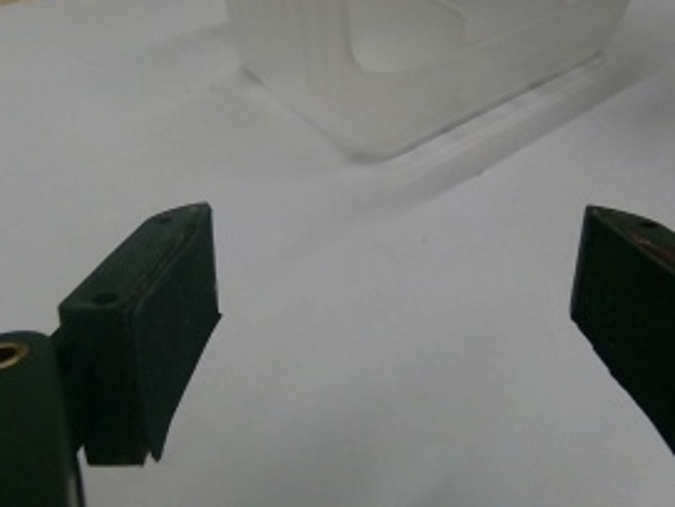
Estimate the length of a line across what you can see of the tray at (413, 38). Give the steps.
Actual span ≈ 23.2 cm
Edges: (232, 34), (614, 34)
Span in pixels = 614 − 232 = 382 px
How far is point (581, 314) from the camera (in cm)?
10.0
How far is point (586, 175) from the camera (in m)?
0.262
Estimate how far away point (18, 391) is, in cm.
5.8
